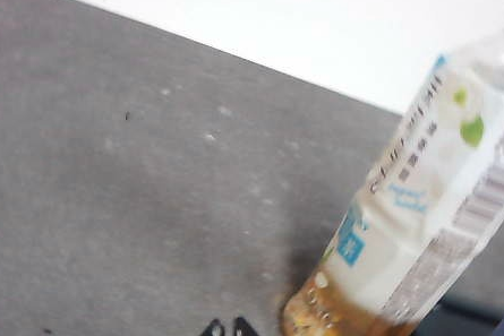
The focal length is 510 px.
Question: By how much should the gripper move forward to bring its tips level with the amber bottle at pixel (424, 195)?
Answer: about 0.115 meters

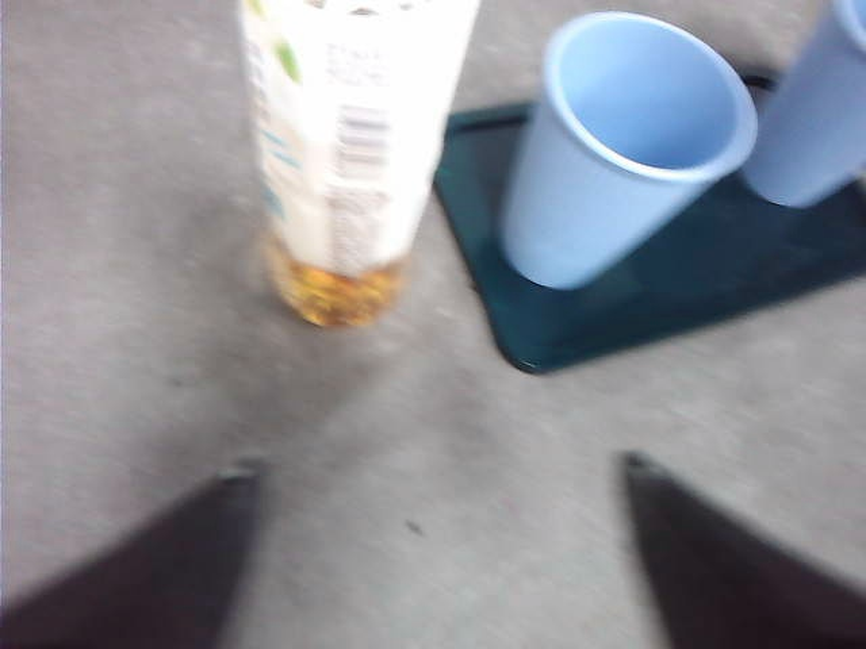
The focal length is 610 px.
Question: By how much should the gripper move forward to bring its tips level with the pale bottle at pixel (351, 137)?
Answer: about 0.096 meters

